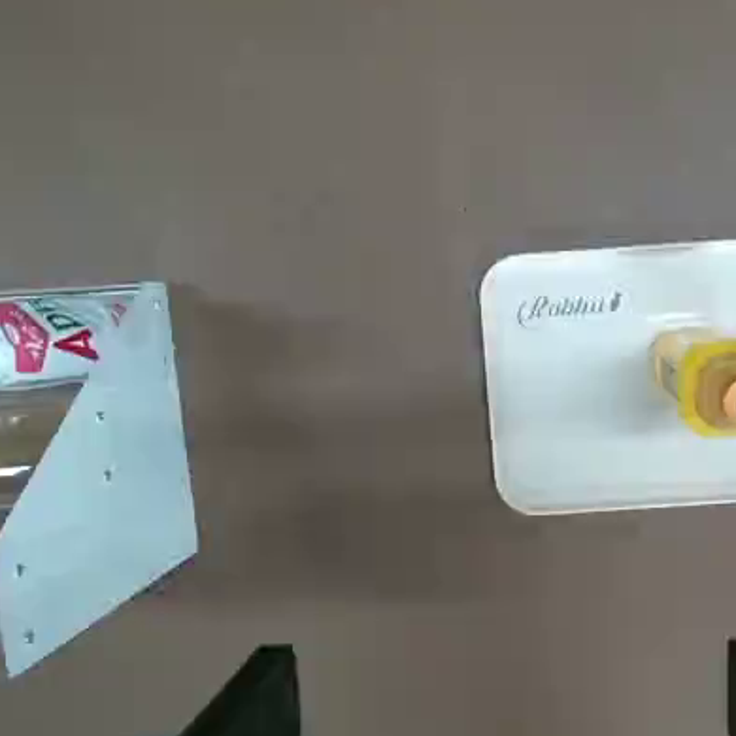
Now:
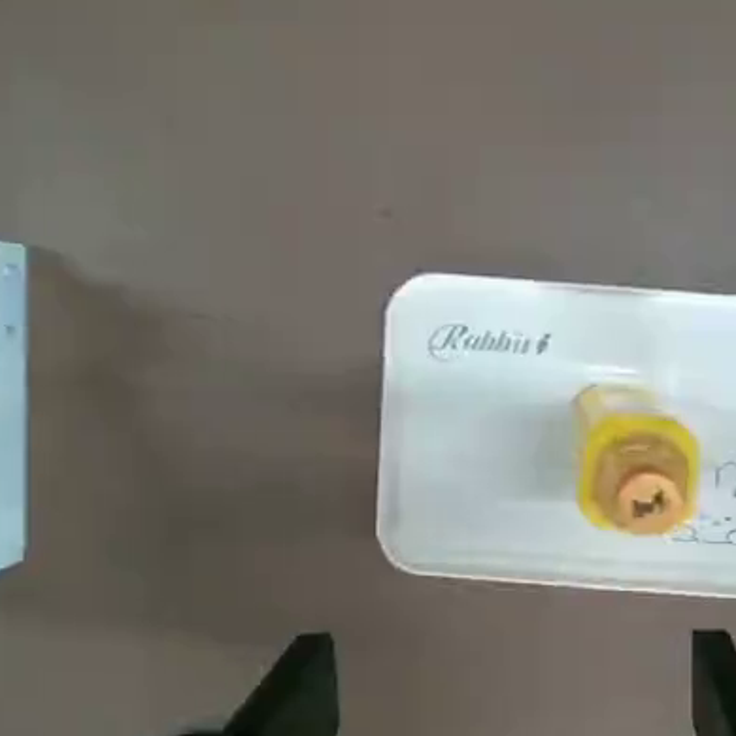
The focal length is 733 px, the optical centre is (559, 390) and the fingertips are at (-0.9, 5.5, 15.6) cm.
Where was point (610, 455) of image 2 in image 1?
[707, 372]
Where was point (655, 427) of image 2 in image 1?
out of view
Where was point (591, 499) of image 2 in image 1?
[694, 413]
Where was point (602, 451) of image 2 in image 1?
[699, 371]
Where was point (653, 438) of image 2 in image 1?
out of view
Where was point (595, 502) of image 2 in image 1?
[698, 416]
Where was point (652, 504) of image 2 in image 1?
out of view
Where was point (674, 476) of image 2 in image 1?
out of view
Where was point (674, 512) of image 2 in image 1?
out of view
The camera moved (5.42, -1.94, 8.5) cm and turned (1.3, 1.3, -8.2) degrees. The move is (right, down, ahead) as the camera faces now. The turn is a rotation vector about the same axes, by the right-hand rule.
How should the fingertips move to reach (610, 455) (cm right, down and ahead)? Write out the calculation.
Same point in image 1: (707, 372)
Lens distortion: small
With the camera's turn undone = (707, 372) rotated by (-1.3, -1.3, 8.2) degrees = (690, 409)
Parallax in x = 690 - 610 = 80 px
Pixels from centre = 690 - 559 = 131 px
Depth = (focal length * move right - pixels from centre * move ahead) / parallax = (733 * 5.42 - 131 * 8.5) / 80 = (3972.86 - 1113.5) / 80 = 2859.36 / 80 = 35.7 cm
Right of the camera = (x - centre x) * depth / focal length = (610 - 559) * 35.7 / 733 = 2.5 cm
Down from the camera = (y - centre y) * depth / focal length = (455 - 390) * 35.7 / 733 = 3.2 cm
From the fingertips = (right, down, depth) - fingertips = (2.5, 3.2, 35.7) - (-0.9, 5.5, 15.6) = (3.4, -2.3, 20.1) cm
Is that point where the fingertips would close? no
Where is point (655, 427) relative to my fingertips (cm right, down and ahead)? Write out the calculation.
Same point in image 1: out of view, so can't triangulate
Depth ~ 36.4 cm
Right of the camera = (x - centre x) * depth / focal length = (655 - 559) * 36.4 / 733 = 4.8 cm
Down from the camera = (y - centre y) * depth / focal length = (427 - 390) * 36.4 / 733 = 1.8 cm
From the fingertips = (right, down, depth) - fingertips = (4.8, 1.8, 36.4) - (-0.9, 5.5, 15.6) = (5.7, -3.7, 20.8) cm
Is that point where the fingertips would close? no
